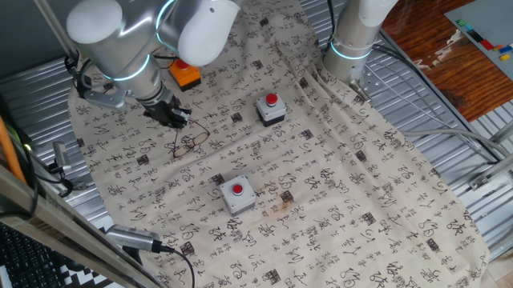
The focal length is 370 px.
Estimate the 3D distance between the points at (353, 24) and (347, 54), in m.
0.11
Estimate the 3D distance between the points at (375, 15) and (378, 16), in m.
0.01
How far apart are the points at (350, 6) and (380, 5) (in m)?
0.08
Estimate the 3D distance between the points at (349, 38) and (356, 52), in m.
0.05
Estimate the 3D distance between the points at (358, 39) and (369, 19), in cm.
7.5
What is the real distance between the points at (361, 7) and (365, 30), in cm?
8.7
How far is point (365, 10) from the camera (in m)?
0.91
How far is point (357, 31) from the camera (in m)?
0.99
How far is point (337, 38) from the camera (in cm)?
105.2
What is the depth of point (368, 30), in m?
0.98
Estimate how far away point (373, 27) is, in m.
0.98
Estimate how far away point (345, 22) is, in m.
0.99
